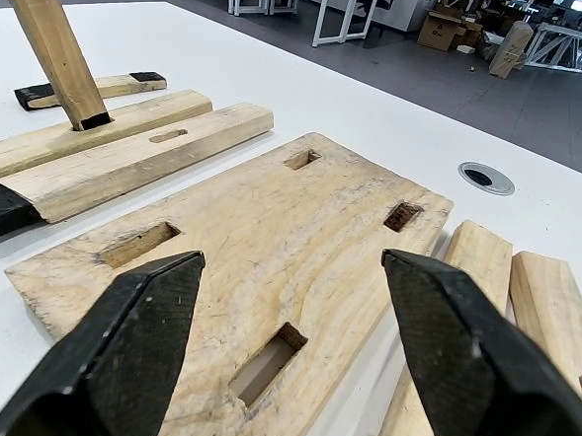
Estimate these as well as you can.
Prompt: Give me the depth of the spot at pixel column 226, row 120.
Response: The spot at pixel column 226, row 120 has a depth from the camera of 0.28 m.

Prompt: I want to know how far the spot at pixel column 211, row 380 is from the camera.
Response: The range from the camera to the spot at pixel column 211, row 380 is 0.11 m.

Prompt: please estimate depth for the spot at pixel column 129, row 229
Response: The scene depth at the spot at pixel column 129, row 229 is 0.16 m.

Prompt: Tell me how far into the scene the spot at pixel column 195, row 206 sits, measured from the camera.
Response: The camera's distance to the spot at pixel column 195, row 206 comes out to 0.18 m.

Prompt: Which lies at the greater depth: the spot at pixel column 225, row 302 or the spot at pixel column 276, row 252?
Response: Comparing the spot at pixel column 225, row 302 with the spot at pixel column 276, row 252, the object at greater depth is the spot at pixel column 276, row 252.

Prompt: For the log: distance between the spot at pixel column 129, row 229 and the spot at pixel column 195, row 206?
Response: The distance from the spot at pixel column 129, row 229 to the spot at pixel column 195, row 206 is 0.04 m.

Prompt: Straight-line distance, the spot at pixel column 276, row 252 to the spot at pixel column 216, row 422?
Response: The distance of the spot at pixel column 276, row 252 from the spot at pixel column 216, row 422 is about 0.08 m.

Prompt: how far away is the spot at pixel column 216, row 422 from the camera in this shot
Response: The scene depth at the spot at pixel column 216, row 422 is 0.10 m.

